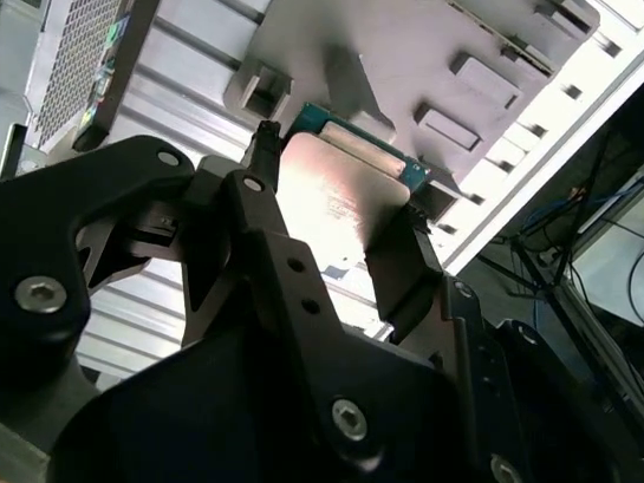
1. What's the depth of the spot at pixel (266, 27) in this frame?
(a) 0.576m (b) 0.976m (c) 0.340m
(c)
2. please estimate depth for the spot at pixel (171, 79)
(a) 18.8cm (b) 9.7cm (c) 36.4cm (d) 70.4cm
(c)
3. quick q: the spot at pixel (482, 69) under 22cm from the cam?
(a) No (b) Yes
(a)
